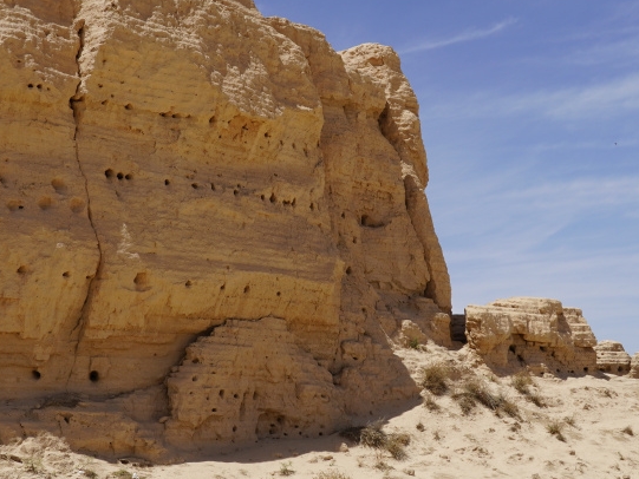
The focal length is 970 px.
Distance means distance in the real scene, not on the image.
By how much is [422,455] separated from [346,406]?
61.7 inches

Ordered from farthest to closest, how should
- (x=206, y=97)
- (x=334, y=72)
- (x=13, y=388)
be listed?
1. (x=334, y=72)
2. (x=206, y=97)
3. (x=13, y=388)

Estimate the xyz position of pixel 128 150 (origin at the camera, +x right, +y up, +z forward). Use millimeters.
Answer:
(-2753, 1285, 13826)

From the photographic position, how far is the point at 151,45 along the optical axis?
45.9 feet

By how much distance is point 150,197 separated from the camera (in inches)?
537

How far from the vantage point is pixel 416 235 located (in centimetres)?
1890

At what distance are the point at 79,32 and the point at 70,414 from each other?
550 centimetres

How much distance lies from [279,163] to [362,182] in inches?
115

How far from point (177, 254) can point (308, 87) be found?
4.34 m

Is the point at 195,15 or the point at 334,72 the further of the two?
the point at 334,72

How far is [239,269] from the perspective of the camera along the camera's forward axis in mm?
14281

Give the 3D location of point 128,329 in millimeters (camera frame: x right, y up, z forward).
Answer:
(-2613, -1226, 13254)

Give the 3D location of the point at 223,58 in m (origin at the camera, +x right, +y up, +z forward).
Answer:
(-1.51, 2.86, 15.10)

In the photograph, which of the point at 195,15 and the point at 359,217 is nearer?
the point at 195,15

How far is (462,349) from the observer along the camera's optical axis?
17.6 meters

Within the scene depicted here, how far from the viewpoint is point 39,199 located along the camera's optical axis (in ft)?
41.7

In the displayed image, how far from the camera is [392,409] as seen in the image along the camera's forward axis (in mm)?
15486

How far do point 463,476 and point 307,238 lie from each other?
4.39 metres

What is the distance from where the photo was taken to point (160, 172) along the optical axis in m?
14.0

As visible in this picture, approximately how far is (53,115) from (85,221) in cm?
156

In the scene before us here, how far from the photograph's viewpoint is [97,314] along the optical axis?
12.9 meters

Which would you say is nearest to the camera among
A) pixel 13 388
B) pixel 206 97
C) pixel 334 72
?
pixel 13 388

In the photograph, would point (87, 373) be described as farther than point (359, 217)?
No
